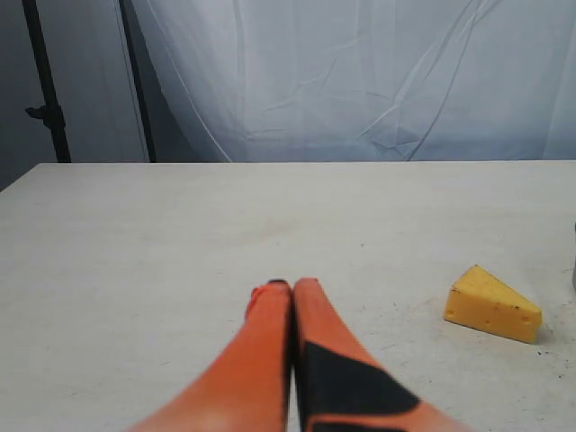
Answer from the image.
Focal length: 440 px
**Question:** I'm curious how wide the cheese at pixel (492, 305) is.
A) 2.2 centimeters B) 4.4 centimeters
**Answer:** B

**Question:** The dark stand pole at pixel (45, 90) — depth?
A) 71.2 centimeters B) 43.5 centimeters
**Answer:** A

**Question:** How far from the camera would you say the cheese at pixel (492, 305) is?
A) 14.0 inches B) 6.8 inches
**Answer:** A

